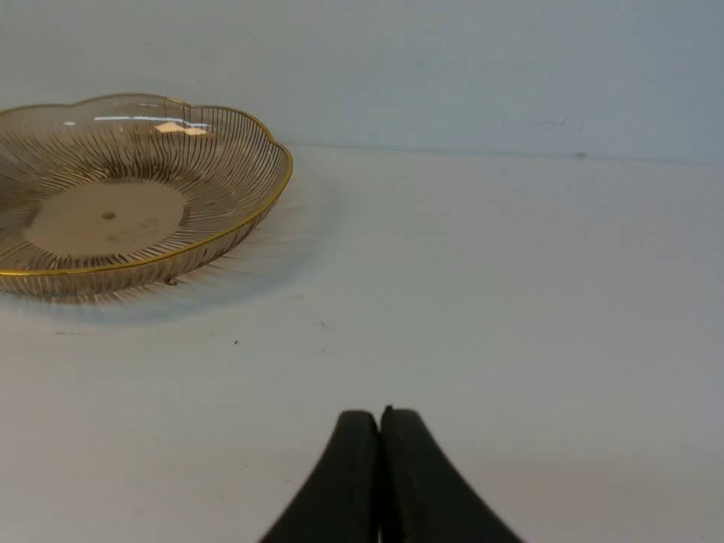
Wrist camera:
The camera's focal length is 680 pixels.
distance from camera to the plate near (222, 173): 20 inches.
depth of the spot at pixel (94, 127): 20 inches.
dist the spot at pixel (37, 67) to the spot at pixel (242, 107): 6 inches.
